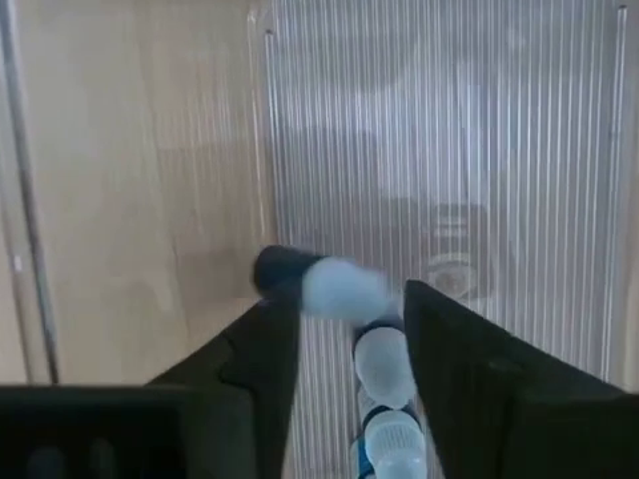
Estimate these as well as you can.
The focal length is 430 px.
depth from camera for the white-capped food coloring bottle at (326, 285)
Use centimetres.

Approximately 13.1 cm.

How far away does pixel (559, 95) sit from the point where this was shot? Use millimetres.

Approximately 144 mm.

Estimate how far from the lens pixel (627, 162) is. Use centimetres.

Approximately 14.6 cm.

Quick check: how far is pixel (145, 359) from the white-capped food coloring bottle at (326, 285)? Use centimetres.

Approximately 8.1 cm.

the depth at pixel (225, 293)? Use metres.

Approximately 0.157 m.

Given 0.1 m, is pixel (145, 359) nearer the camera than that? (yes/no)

No.

